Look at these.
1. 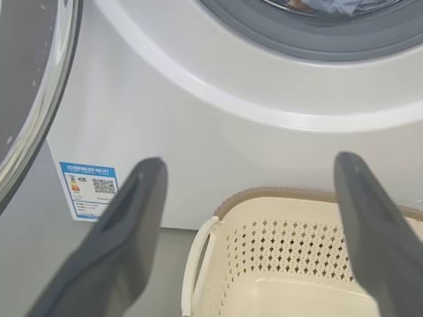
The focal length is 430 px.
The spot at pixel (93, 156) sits 49.9 cm from the camera.
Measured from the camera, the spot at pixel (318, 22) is 39.0 cm away.
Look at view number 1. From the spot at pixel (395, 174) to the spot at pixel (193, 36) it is 26.3 cm.
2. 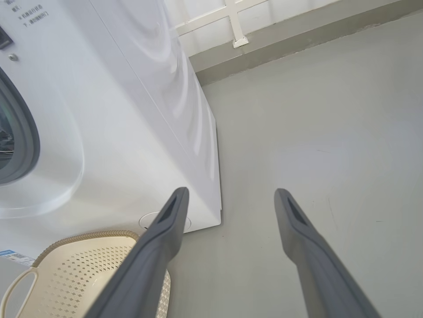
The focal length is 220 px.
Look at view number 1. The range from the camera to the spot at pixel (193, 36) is 39.0 cm.
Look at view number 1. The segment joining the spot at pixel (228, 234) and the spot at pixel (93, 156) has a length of 17.1 cm.
